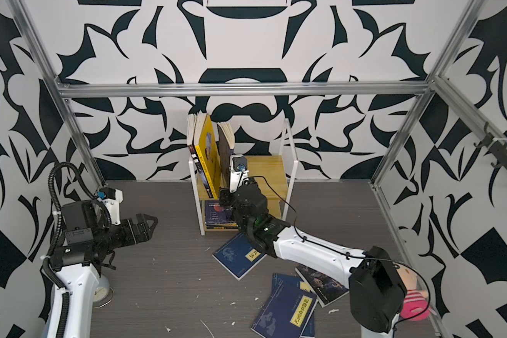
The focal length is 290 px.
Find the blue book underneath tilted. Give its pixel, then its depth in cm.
(296, 282), 93.7 cm
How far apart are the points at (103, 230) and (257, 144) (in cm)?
71.2
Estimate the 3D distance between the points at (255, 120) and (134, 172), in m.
0.56
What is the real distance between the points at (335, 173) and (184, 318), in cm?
86.7
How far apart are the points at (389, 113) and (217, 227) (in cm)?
73.5
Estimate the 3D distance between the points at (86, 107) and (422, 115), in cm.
117.7
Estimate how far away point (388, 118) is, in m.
1.06
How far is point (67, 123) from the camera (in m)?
1.03
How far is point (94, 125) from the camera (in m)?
1.08
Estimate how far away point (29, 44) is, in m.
0.83
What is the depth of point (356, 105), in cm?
103.2
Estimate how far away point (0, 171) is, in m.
0.73
